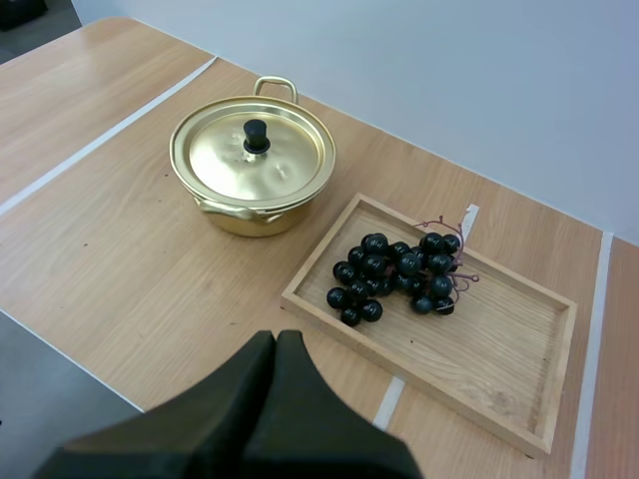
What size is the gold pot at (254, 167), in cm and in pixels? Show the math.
True size ≈ 16.5 cm
Edges: (218, 101), (299, 222)
Apparent size = √((299 - 218)² + (222 - 101)²) = 146 px
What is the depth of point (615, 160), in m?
0.426
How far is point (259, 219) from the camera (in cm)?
36.8
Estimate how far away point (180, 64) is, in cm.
58.9
